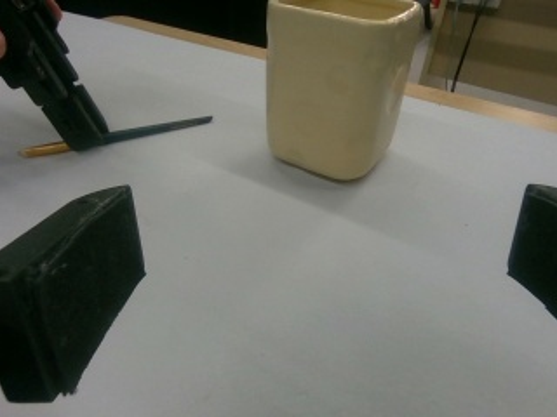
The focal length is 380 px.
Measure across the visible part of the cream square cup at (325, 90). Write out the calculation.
Real size ≈ 9.3 cm
Opposite edges: (267, 90), (402, 90)
Size in pixels = 402 - 267 = 135 px
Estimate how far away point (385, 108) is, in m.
0.249
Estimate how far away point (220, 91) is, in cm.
39.6
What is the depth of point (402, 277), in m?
0.208
